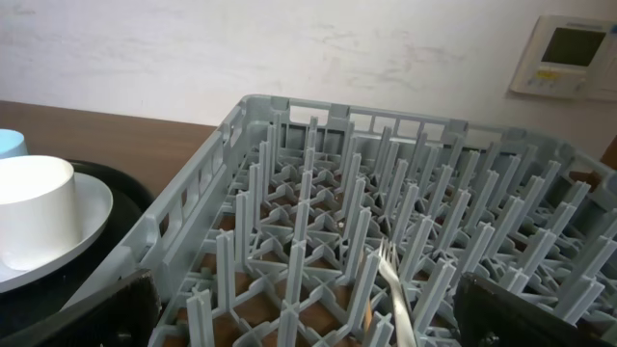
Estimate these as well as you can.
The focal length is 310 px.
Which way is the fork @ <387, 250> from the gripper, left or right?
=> Right, I think.
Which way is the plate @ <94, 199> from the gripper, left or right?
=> Left, I think.
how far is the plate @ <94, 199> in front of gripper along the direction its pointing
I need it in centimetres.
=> 24.1 centimetres forward.
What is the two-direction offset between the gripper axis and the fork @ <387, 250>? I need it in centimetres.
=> It's 8.6 centimetres right and 14.4 centimetres down.
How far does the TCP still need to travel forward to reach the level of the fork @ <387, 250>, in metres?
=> I'd say 0.200 metres.
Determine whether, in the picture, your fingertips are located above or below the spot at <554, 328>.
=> In the picture, the fingertips are above the spot at <554, 328>.
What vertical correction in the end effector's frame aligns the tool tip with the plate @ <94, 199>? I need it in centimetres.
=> It's 10.6 centimetres down.
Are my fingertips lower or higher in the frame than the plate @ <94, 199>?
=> The fingertips are lower in the frame.
